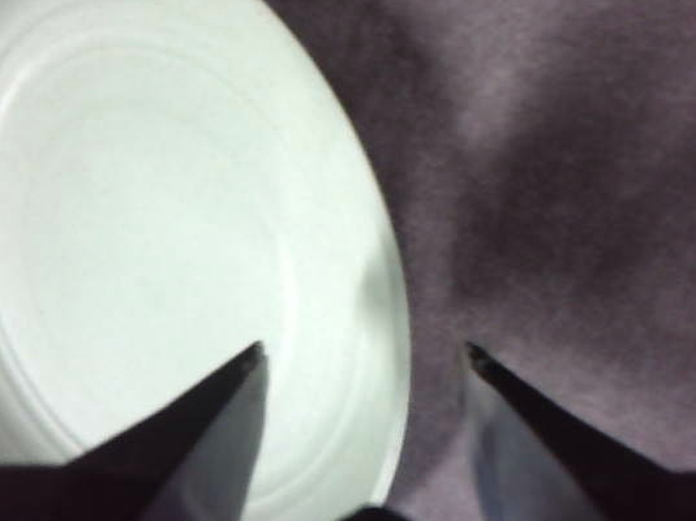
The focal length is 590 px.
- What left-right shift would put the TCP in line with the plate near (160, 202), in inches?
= 2.4 to the left
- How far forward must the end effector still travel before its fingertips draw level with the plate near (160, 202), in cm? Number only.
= 5.6
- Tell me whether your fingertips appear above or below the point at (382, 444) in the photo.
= above
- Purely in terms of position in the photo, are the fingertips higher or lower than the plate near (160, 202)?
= lower
